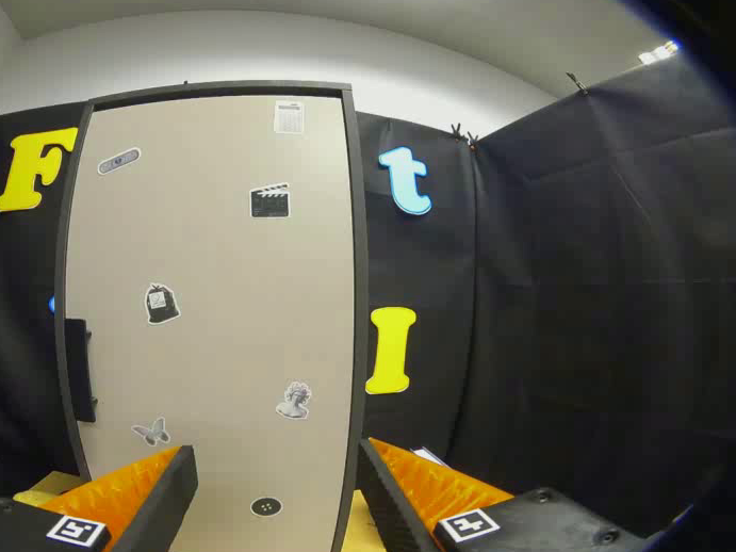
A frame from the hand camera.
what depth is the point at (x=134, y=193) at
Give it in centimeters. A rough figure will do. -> 33 centimeters
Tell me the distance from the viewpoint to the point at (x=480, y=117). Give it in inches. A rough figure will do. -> 51 inches
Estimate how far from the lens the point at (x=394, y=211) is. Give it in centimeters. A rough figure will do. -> 100 centimeters
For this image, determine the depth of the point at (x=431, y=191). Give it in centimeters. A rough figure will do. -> 106 centimeters
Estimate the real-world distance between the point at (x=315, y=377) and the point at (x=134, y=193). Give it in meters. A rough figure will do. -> 0.33 meters
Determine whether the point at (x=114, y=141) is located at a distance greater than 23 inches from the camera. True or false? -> false
